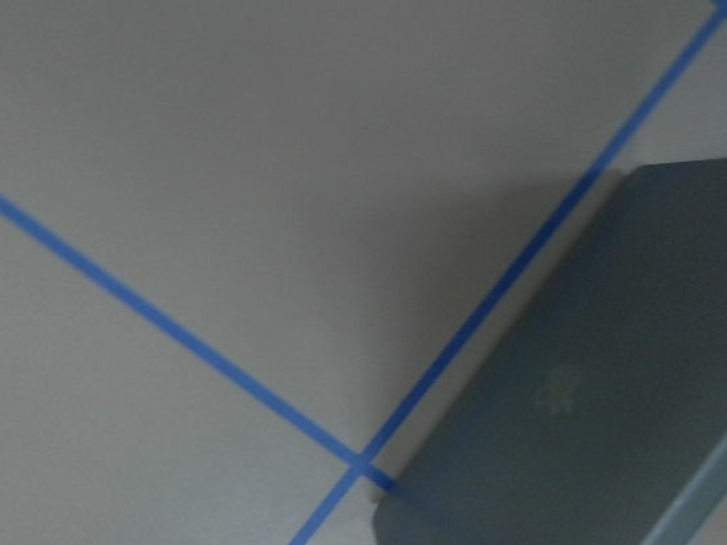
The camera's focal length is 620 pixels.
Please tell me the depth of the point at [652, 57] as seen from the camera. 422 millimeters
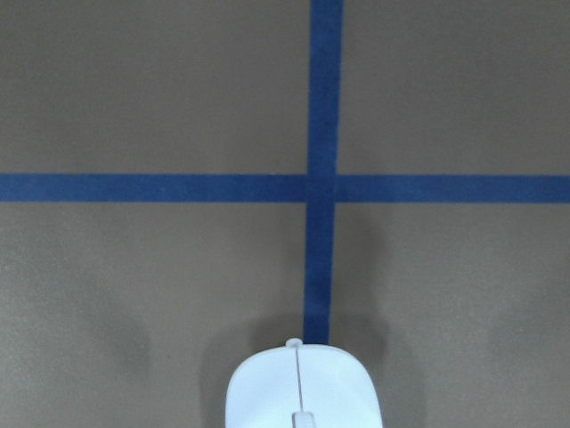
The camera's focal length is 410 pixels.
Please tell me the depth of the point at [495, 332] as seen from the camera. 160 millimeters
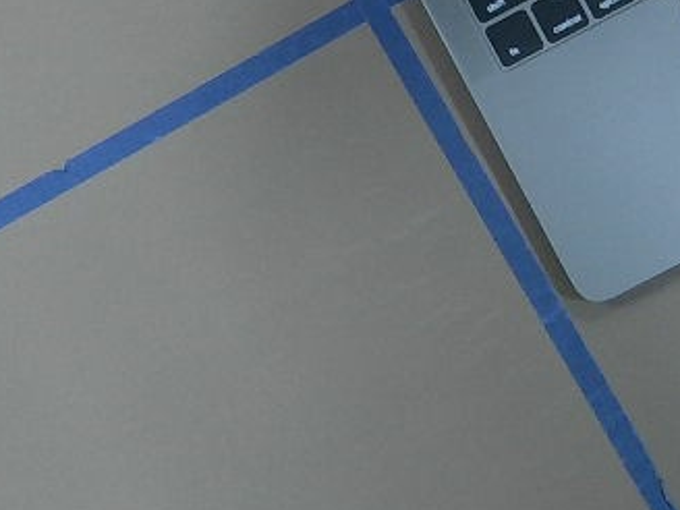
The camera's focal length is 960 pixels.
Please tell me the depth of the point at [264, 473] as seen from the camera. 362 millimeters
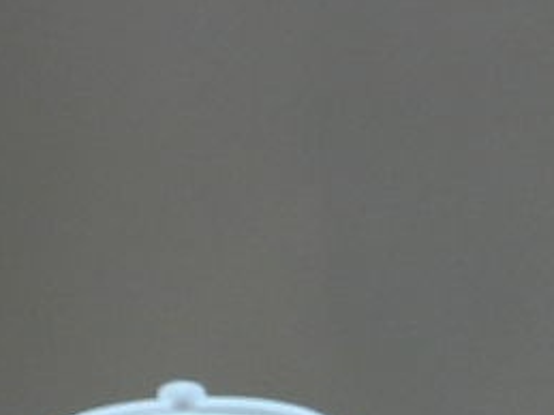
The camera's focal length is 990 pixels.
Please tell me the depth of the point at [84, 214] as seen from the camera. 241 millimeters
